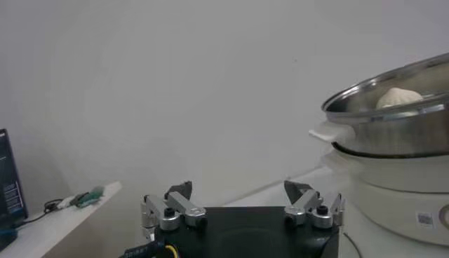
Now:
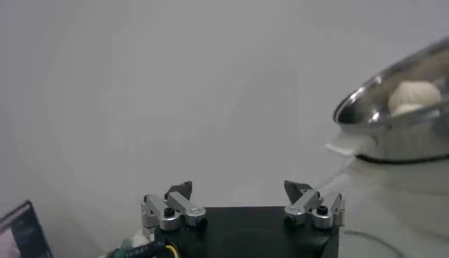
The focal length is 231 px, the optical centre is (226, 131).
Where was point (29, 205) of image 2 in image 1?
[4, 134]
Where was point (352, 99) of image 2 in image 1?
[344, 95]
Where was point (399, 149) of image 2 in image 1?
[374, 143]
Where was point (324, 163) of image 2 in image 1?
[303, 154]
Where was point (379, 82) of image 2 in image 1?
[373, 84]
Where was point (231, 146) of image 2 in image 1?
[219, 119]
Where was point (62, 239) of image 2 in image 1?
[33, 176]
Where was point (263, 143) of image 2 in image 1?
[250, 122]
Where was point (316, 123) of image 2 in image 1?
[305, 114]
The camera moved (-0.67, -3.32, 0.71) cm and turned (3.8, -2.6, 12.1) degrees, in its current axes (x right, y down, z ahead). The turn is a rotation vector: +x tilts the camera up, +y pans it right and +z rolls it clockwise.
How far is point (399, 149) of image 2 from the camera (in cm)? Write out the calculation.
Same point in image 1: (374, 143)
Lens distortion: small
Corrected for the turn = (374, 143) rotated by (-3.8, 2.6, -12.1) degrees = (390, 125)
Shift in y = 125 - 149 = -24 px
Pixels from centre = 125 - 131 = -6 px
Depth = (focal length × move down - pixels from centre × move ahead) / shift = (231 × (-3.32) - (-6) × 0.71) / (-24) = (-766.92 - (-4.26)) / (-24) = -762.66 / (-24) = 31.8 cm
